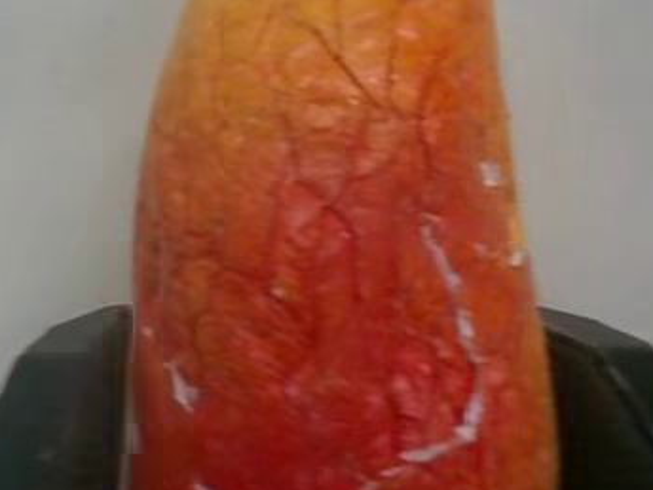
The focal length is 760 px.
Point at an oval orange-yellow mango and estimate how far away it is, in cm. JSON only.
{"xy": [344, 475], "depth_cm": 6.3}
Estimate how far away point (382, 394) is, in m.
0.065
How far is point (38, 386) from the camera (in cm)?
7.1
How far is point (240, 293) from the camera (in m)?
0.070
